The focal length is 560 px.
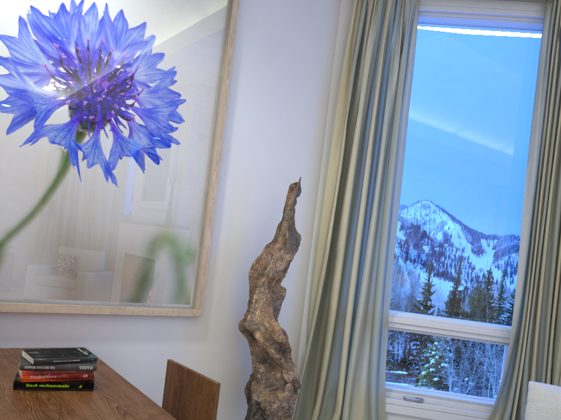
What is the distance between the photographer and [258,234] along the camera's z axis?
2.61m

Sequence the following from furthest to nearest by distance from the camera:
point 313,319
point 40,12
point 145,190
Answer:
point 313,319 > point 145,190 > point 40,12

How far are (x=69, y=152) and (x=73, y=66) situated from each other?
315mm

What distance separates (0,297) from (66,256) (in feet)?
0.87

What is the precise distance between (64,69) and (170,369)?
3.85ft

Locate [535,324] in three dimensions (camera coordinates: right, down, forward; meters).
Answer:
(1.19, 0.53, 2.57)

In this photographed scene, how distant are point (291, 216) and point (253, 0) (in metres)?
0.98

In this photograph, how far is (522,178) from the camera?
2.72 m

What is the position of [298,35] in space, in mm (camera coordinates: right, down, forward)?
(86, -823, 2713)

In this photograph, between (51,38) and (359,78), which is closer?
(51,38)

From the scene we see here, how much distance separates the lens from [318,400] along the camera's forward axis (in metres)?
2.62

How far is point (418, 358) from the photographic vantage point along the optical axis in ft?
8.79

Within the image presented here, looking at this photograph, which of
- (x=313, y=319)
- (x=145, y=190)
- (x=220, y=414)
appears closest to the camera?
(x=145, y=190)

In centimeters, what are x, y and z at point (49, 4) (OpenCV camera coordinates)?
(-83, -73, 208)

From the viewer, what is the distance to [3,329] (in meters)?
2.01

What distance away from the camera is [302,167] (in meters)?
2.74

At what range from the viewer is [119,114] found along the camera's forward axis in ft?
7.30

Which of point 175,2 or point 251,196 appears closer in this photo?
point 175,2

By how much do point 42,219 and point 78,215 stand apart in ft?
0.43

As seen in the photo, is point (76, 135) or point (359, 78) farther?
point (359, 78)

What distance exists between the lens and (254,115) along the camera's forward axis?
2.59 meters

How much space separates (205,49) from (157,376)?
4.59ft

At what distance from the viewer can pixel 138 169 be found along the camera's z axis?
2272 mm
